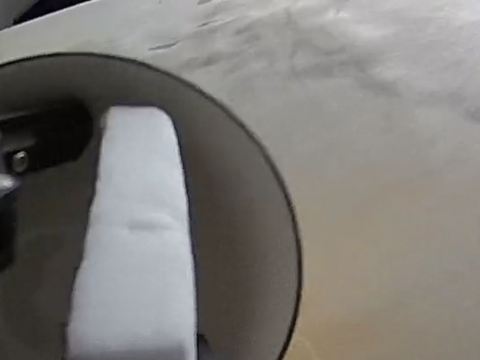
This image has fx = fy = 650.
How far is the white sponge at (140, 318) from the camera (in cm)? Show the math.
True size: about 1.8 cm
Endpoints: (69, 318), (196, 318)
Size in pixels = 196 - 69 = 127 px
Depth = focal length * true size / size in pixels = 650 * 1.8 / 127 = 9.2 cm
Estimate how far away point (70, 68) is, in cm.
17.1
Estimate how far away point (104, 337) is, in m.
0.088
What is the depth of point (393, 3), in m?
0.355
